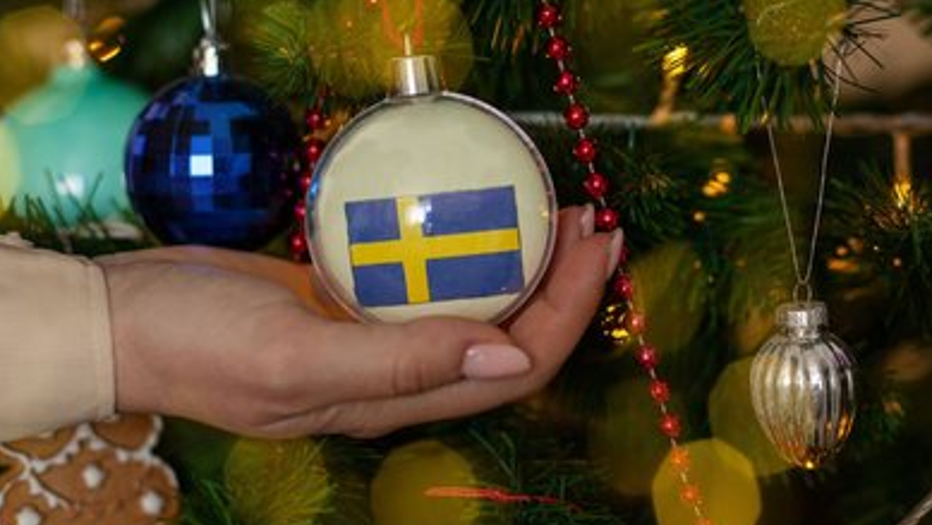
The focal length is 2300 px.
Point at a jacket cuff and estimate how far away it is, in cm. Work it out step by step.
Pixel: (25, 341)
Endpoints: (13, 248), (34, 432)
Apparent size = sqrt((34 - 13)**2 + (432 - 248)**2) = 185 px
Real size ~ 6.1 cm
Depth = focal length * real size / apparent size = 2300 * 6.1 / 185 = 75.8 cm
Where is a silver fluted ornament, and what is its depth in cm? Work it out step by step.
Pixel: (803, 387)
Endpoints: (799, 303), (808, 468)
Apparent size = sqrt((808 - 799)**2 + (468 - 303)**2) = 165 px
Real size ~ 5.4 cm
Depth = focal length * real size / apparent size = 2300 * 5.4 / 165 = 75.3 cm
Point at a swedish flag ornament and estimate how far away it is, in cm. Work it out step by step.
Pixel: (430, 207)
Endpoints: (358, 116), (513, 310)
Apparent size = sqrt((513 - 358)**2 + (310 - 116)**2) = 248 px
Real size ~ 8.0 cm
Depth = focal length * real size / apparent size = 2300 * 8.0 / 248 = 74.2 cm
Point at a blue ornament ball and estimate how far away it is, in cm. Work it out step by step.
Pixel: (212, 164)
Endpoints: (161, 92), (267, 240)
Apparent size = sqrt((267 - 161)**2 + (240 - 92)**2) = 182 px
Real size ~ 6.5 cm
Depth = focal length * real size / apparent size = 2300 * 6.5 / 182 = 82.1 cm
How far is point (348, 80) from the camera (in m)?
0.804
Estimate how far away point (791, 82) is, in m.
0.766
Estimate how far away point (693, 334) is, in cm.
90.1
